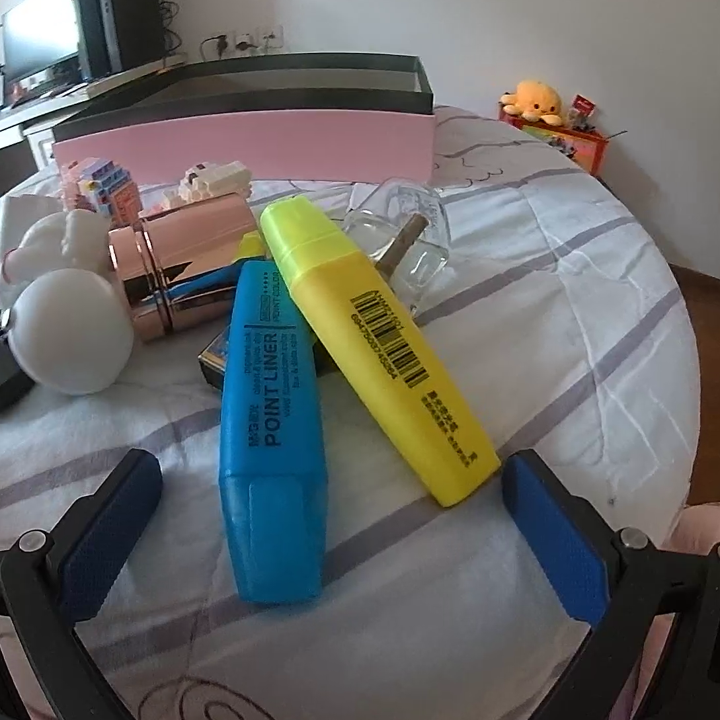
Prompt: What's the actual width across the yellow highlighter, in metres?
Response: 0.024m

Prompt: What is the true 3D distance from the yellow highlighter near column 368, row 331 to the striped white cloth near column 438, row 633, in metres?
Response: 0.078m

